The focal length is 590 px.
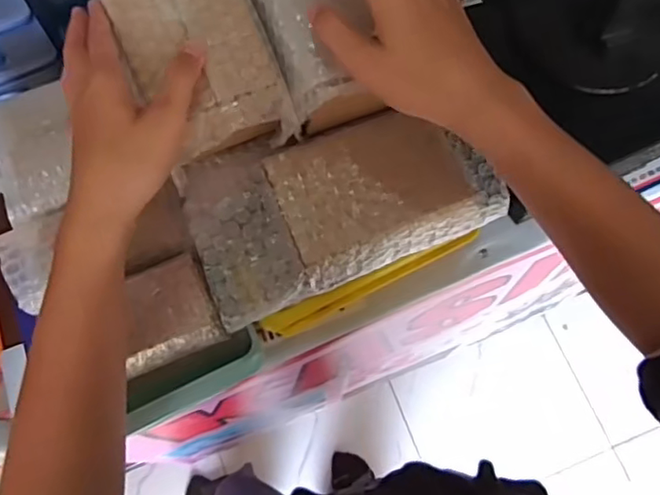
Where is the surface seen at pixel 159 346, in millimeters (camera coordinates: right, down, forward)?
(-122, 70, 425)

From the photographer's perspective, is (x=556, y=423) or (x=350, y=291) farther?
(x=556, y=423)

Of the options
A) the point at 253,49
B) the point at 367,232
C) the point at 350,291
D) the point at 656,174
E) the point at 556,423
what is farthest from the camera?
the point at 556,423

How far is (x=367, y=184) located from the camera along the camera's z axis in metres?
0.40

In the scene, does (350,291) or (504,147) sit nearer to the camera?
(504,147)

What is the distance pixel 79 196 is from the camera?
1.011 ft

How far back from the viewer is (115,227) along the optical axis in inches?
12.02

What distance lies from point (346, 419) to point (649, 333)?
100.1cm

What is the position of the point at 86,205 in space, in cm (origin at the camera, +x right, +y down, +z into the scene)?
(-12.6, -2.2, 30.3)

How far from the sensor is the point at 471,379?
50.97 inches

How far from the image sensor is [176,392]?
0.46 meters

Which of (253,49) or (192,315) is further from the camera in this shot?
(192,315)

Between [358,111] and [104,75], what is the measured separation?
0.559 ft

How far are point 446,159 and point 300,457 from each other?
1.00 metres

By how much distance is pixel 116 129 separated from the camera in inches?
12.47

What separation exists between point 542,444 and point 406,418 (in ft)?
0.93

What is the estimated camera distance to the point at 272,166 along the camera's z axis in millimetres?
405

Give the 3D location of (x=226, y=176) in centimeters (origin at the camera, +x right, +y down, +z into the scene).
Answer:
(-7.3, -5.1, 41.4)

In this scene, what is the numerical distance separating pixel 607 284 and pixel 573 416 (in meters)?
1.00

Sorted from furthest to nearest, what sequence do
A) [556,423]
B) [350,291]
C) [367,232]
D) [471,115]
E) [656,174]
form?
1. [556,423]
2. [656,174]
3. [350,291]
4. [367,232]
5. [471,115]

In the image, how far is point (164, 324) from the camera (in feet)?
1.39

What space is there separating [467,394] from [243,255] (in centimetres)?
101.7

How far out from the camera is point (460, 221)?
0.42 meters
